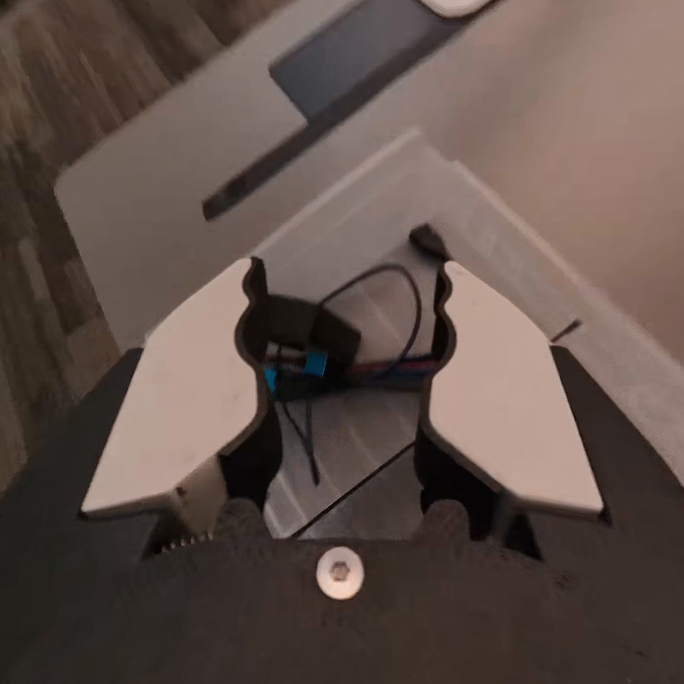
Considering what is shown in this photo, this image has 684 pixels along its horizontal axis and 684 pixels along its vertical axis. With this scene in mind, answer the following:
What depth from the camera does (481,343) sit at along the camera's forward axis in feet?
0.299

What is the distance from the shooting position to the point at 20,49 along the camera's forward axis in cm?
176.0

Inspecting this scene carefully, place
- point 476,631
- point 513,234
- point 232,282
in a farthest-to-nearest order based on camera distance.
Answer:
1. point 513,234
2. point 232,282
3. point 476,631

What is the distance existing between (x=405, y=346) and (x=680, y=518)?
0.252 meters

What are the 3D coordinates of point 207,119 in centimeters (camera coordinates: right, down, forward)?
(-14.4, -24.0, 40.9)

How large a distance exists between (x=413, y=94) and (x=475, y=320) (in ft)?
1.114

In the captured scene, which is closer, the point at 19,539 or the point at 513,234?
the point at 19,539

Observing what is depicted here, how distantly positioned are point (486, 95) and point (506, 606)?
0.389m

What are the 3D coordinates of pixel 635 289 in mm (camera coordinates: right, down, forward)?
(205, -38, 274)

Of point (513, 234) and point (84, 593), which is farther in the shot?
point (513, 234)

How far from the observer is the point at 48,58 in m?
1.686

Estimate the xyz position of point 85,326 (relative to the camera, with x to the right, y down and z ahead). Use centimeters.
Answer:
(-83.1, -6.2, 134.4)

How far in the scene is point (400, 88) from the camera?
353mm

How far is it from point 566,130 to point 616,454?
1.091 feet

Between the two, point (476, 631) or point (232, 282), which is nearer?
point (476, 631)

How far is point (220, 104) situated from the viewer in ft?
1.341

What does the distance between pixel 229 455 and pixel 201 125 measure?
0.441 m

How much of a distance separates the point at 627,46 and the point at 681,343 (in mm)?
250

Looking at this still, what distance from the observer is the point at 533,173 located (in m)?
0.307

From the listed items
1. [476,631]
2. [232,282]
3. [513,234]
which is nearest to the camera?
[476,631]

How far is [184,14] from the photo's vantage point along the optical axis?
59.21 inches

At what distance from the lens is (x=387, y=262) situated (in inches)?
12.87

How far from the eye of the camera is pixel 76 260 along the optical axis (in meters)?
1.408
